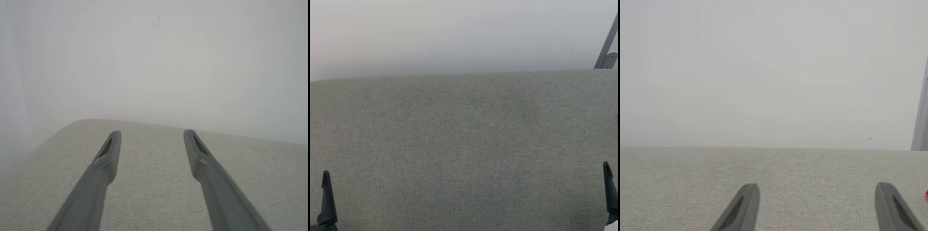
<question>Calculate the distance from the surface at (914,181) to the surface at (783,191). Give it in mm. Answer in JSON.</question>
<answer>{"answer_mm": 186}</answer>
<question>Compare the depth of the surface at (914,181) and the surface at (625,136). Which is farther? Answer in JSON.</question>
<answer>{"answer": "surface at (625,136)"}</answer>
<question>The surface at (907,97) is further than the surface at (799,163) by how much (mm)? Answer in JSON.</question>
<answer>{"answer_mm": 212}</answer>
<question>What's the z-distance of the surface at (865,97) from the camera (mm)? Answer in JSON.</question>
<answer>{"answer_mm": 656}</answer>
